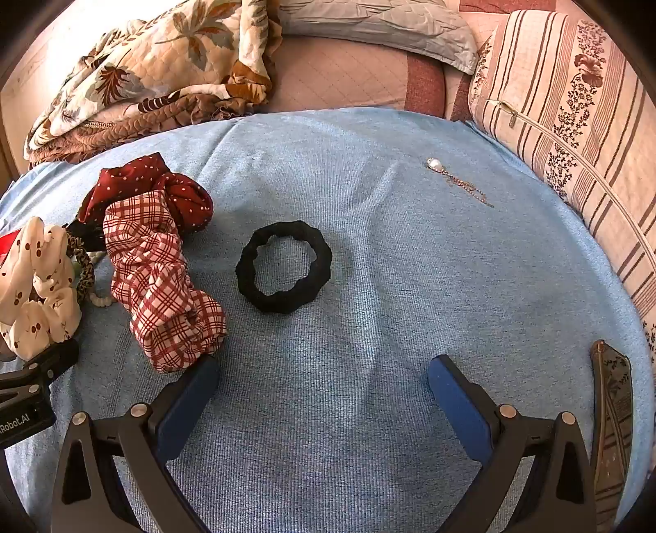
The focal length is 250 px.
<question>Less than 40 mm between the lens and the surface at (191,412)? Answer in JSON.</question>
<answer>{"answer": false}</answer>
<question>the depth at the surface at (188,290)? (Unit: mm) Answer in JSON.</question>
<answer>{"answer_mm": 84}</answer>
<question>Estimate how far the surface at (338,400) lies from the surface at (363,357) in the physical scene. (Unit: mm) Answer in JSON.</question>
<answer>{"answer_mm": 23}</answer>
<question>Answer this for the image: the surface at (473,222) closer to the camera than the surface at (363,357)? Answer in JSON.</question>
<answer>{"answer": false}</answer>
<question>Give me the range from the camera to the surface at (310,94). (Unit: mm) Answer in JSON.</question>
<answer>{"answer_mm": 354}</answer>
